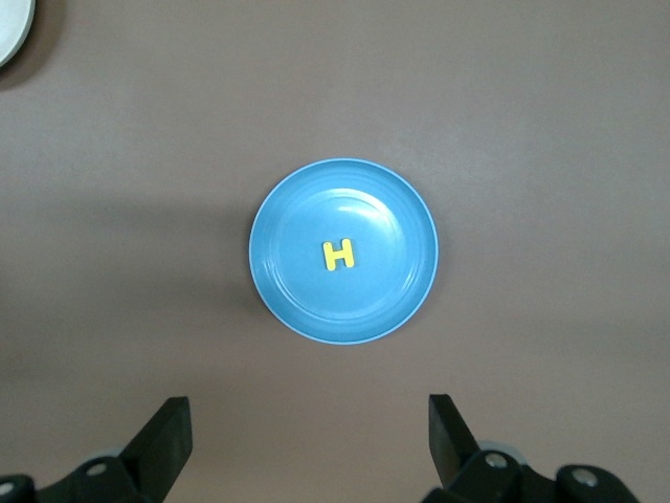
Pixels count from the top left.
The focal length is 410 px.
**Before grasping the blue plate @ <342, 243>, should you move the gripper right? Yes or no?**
Yes.

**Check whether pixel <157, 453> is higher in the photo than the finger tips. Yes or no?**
No.

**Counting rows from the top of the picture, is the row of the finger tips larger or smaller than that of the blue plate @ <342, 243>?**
Larger.

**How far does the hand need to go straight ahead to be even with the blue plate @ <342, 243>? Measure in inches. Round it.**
11 in.

